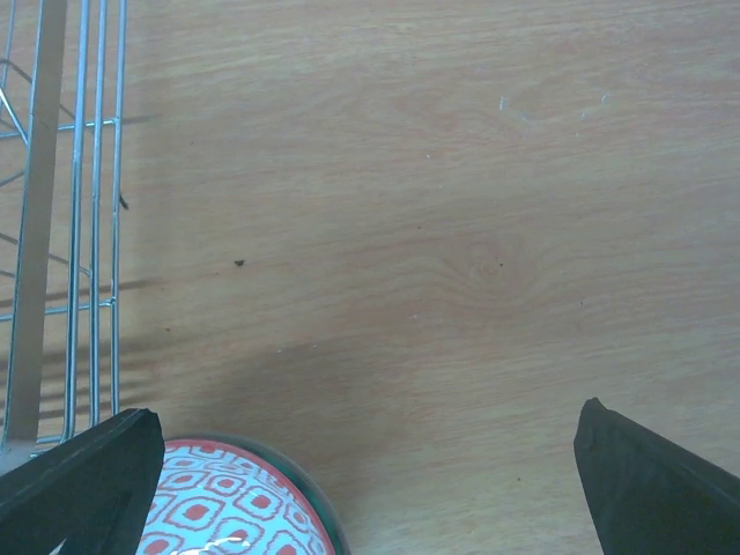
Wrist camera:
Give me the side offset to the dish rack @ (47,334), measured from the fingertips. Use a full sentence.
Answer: The left-right offset of the dish rack @ (47,334) with respect to the end effector is 18.1 centimeters to the left.
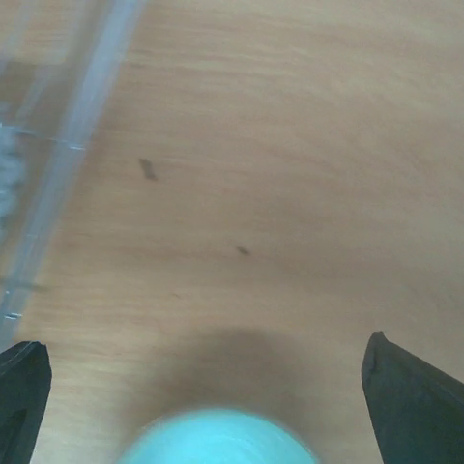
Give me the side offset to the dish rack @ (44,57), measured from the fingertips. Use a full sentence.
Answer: The left-right offset of the dish rack @ (44,57) with respect to the end effector is 12.2 centimeters to the left.
